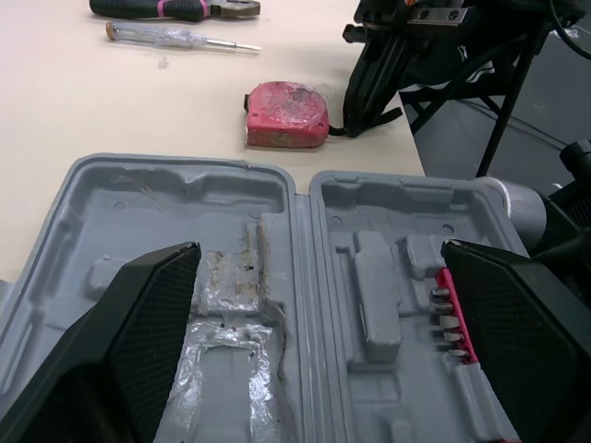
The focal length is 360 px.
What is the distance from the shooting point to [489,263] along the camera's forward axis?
79 mm

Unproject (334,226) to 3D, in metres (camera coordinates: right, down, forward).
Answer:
(0.023, 0.001, 0.203)

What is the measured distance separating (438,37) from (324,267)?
16.8cm

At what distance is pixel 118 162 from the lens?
20.1cm

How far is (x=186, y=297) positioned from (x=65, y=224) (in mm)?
119

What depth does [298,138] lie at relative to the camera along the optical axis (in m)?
0.251

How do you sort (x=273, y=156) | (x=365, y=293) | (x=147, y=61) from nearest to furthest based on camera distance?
(x=365, y=293) → (x=273, y=156) → (x=147, y=61)

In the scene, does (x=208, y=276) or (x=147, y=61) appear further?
(x=147, y=61)

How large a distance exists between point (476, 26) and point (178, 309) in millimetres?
236

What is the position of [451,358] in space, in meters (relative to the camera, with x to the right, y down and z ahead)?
(0.074, 0.062, 0.167)

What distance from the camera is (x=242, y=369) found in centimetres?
15.4

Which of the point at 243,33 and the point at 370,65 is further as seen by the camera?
the point at 243,33

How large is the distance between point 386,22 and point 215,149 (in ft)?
0.471

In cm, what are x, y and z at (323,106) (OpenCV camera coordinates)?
(2.3, -8.8, 26.7)

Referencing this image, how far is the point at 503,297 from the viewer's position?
0.240 feet

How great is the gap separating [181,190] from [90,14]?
26.5cm

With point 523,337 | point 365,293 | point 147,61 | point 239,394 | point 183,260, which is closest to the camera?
point 523,337

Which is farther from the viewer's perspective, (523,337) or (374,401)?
(374,401)

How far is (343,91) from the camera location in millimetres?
307

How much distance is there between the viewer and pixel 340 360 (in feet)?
0.499

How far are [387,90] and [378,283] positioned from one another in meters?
0.151

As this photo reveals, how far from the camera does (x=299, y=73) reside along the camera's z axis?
1.044 feet

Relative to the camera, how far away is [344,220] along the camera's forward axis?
0.207 m
